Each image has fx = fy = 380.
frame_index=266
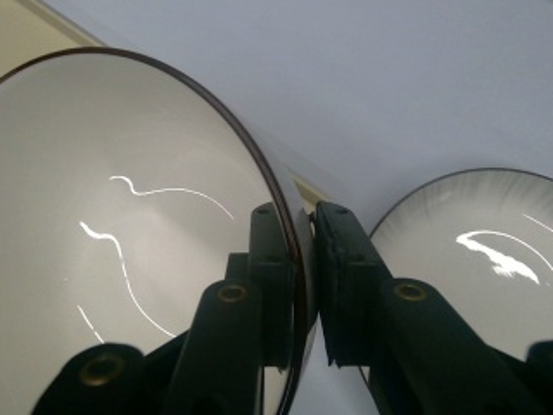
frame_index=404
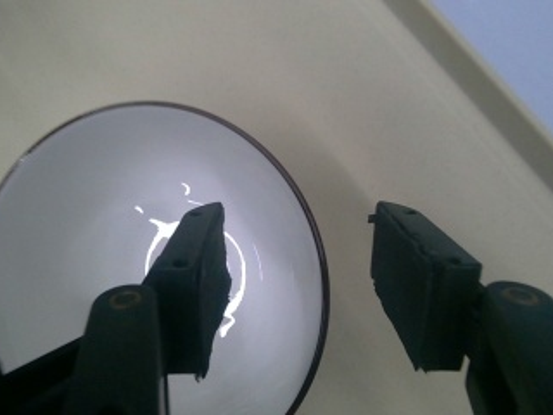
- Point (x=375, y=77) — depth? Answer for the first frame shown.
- 28.6 cm or so.
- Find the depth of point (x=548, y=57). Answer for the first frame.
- Looks like 27.9 cm.
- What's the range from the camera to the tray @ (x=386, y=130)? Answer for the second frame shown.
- Its depth is about 16.9 cm.
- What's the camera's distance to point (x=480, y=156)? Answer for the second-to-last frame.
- That's 27.1 cm.
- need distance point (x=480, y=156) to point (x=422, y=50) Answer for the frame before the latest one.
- That's roughly 9.1 cm.
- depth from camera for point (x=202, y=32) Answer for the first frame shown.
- About 30.1 cm.
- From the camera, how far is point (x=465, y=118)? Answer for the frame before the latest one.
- The camera is 27.6 cm from point (x=465, y=118).
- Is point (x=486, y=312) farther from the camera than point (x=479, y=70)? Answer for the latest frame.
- no
